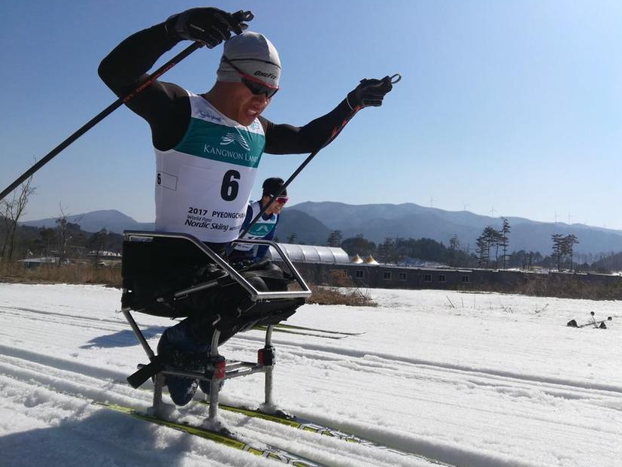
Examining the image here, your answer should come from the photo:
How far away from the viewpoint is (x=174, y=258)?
2511 millimetres

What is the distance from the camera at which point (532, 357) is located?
191 inches

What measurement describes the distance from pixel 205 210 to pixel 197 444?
44.4 inches

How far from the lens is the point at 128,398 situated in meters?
2.97

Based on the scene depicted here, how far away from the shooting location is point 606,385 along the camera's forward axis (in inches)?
146

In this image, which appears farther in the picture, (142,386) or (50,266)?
(50,266)

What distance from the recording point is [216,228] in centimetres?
272

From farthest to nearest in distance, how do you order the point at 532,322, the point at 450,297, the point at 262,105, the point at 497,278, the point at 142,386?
the point at 497,278 → the point at 450,297 → the point at 532,322 → the point at 142,386 → the point at 262,105

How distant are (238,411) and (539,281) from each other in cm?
2174

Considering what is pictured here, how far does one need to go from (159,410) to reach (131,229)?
0.95m

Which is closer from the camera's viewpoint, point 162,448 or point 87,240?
point 162,448

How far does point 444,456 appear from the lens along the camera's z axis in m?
2.34

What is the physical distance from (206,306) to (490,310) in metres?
9.73

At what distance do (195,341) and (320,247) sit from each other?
58.2 metres

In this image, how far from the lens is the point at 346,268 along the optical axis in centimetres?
4181

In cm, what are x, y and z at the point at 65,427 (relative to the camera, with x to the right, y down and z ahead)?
(-121, 95, 249)

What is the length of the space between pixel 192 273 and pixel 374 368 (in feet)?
7.73

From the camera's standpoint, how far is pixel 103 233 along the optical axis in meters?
51.6

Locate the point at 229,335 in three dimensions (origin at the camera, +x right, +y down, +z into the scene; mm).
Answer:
(-391, 484, 2412)

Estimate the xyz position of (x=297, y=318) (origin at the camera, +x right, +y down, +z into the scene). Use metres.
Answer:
(-0.20, 1.25, 7.45)

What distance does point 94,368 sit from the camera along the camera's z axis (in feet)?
12.1

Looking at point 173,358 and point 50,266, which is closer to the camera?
point 173,358

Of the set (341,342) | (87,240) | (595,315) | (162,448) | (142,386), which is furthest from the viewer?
(87,240)
